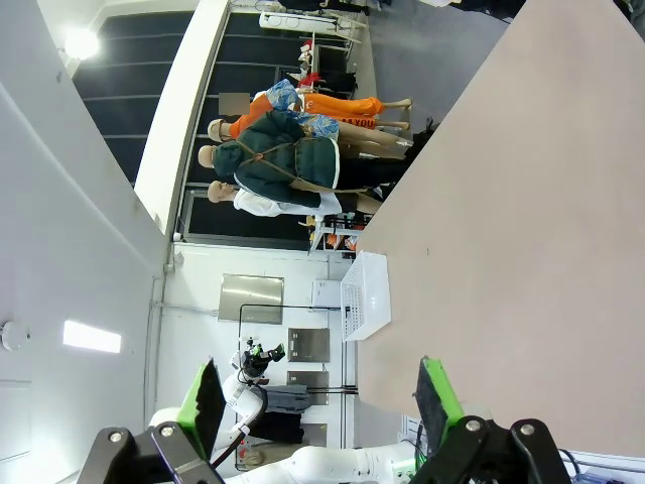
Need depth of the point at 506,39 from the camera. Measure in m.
About 0.460 m
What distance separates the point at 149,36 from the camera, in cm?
About 441.8 cm
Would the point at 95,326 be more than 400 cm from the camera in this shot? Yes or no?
No
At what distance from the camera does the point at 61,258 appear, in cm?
About 209.1 cm
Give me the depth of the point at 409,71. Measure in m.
About 3.050 m
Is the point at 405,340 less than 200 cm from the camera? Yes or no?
Yes
